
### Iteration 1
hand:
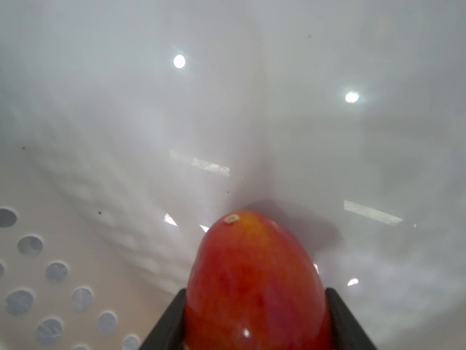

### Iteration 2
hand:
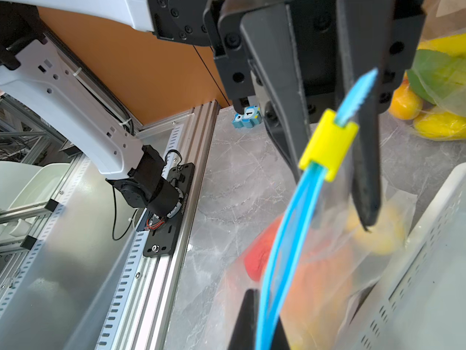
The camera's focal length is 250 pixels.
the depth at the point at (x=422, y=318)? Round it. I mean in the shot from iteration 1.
~11 cm
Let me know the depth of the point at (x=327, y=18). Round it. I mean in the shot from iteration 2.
~10 cm
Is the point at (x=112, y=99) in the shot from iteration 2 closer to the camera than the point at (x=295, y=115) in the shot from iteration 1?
no
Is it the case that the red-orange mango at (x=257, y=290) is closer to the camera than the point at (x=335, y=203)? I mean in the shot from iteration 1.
yes
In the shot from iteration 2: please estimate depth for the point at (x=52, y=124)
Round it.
~35 cm
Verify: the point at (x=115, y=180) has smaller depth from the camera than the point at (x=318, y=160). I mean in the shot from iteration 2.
no
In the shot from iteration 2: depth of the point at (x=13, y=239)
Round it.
~75 cm
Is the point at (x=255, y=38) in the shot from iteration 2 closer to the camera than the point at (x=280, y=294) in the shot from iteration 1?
no
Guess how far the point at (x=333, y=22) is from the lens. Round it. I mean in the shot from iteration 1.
~8 cm
